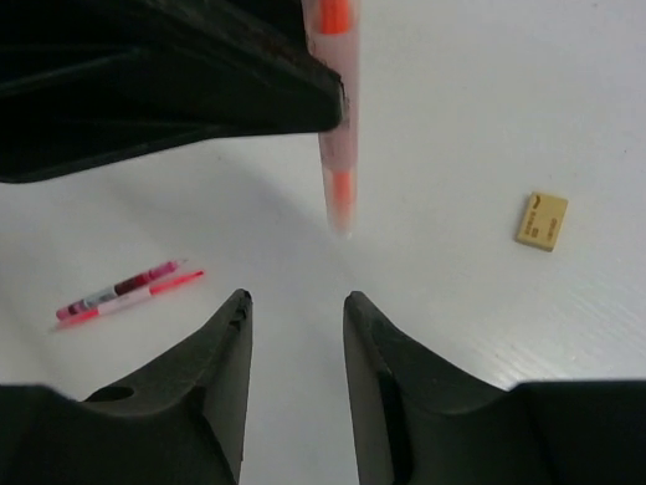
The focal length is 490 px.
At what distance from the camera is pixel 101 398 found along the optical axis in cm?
7.4

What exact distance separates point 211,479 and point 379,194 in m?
0.28

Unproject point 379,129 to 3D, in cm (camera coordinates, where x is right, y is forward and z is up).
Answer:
(4.1, 36.0, 8.3)

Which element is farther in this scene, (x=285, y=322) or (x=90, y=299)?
(x=90, y=299)

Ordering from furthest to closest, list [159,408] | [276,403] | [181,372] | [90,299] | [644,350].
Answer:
[90,299]
[276,403]
[644,350]
[181,372]
[159,408]

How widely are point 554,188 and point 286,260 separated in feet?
0.61

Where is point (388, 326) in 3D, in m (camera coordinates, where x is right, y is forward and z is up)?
(0.015, 0.113, -0.019)

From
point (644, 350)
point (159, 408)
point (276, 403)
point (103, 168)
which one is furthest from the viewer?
point (103, 168)

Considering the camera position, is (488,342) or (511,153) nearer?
(488,342)

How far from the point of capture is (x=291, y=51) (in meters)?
0.09

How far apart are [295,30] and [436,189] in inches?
10.10

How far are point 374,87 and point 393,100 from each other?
1.9 centimetres

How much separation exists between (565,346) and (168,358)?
10.44 inches

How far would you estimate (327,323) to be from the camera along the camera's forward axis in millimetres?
333

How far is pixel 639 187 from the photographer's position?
0.30 m

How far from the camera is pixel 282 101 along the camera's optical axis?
0.299 feet

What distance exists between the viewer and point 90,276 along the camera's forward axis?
1.296ft

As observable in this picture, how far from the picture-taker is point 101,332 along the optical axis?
0.38 meters

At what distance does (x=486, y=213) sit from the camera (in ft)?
1.06

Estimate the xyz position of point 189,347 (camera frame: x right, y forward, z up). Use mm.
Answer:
(-27, 99, -21)

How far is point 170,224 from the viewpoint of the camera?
0.39m

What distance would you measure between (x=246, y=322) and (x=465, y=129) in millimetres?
256

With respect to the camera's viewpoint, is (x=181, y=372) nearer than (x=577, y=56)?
Yes
